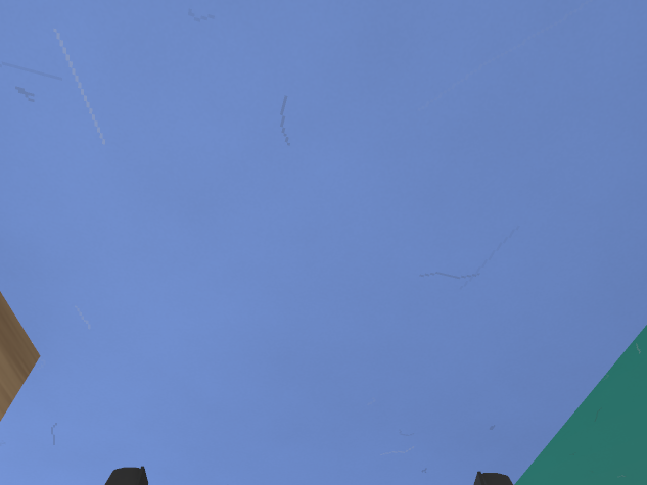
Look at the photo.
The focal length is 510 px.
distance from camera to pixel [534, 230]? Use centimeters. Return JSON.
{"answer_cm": 12.6}

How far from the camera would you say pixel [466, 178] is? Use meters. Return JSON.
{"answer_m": 0.118}

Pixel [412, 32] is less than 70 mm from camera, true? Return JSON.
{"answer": false}

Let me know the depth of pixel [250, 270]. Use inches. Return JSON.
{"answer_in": 5.1}

